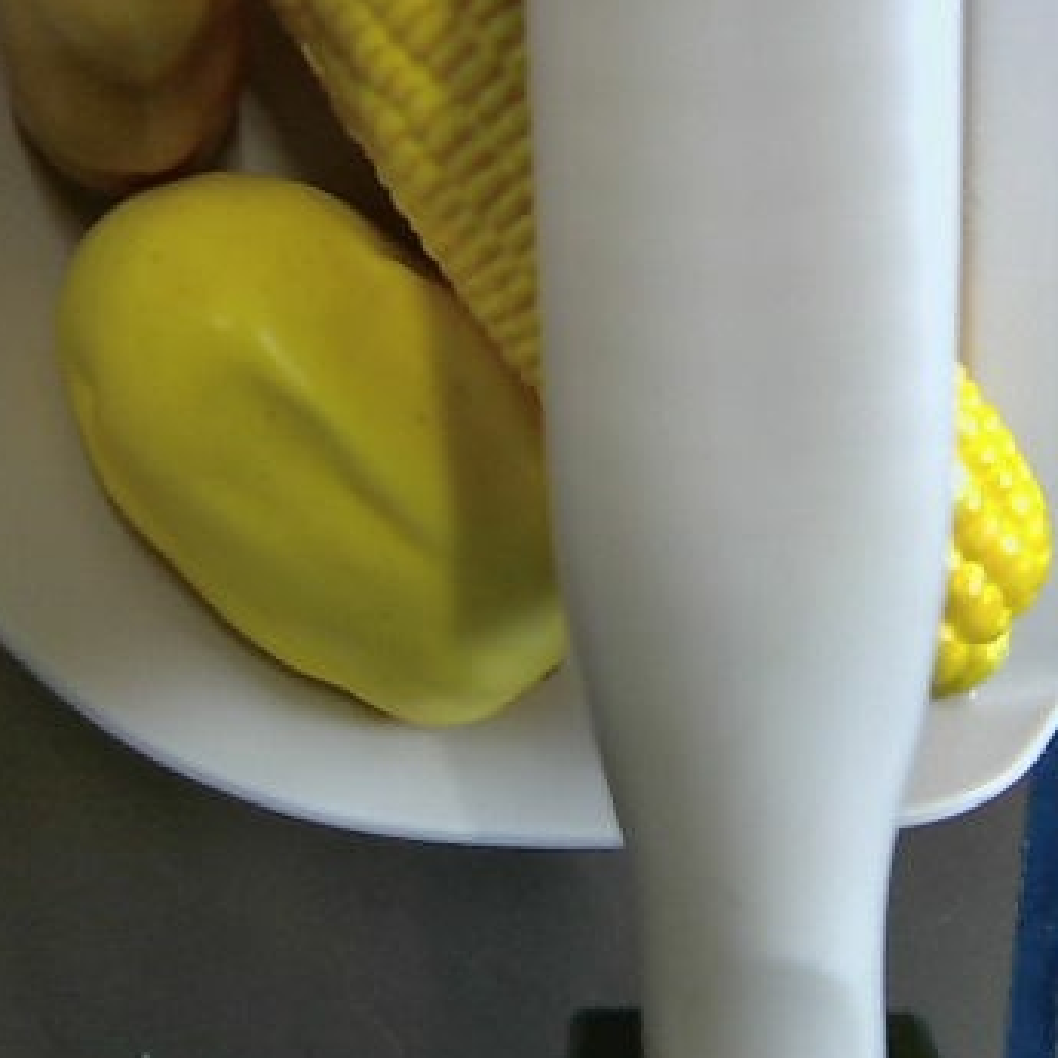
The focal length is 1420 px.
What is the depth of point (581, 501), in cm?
11.3
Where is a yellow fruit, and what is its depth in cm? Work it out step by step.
Position in the image: (295, 412)
Endpoints: (101, 220), (550, 668)
Size in pixels = √((550 - 101)² + (668 - 220)²) = 634 px
True size ≈ 9.2 cm
Depth = focal length × true size / size in pixels = 1420 × 9.2 / 634 = 20.6 cm
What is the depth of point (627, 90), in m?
0.108
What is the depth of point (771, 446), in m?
0.106
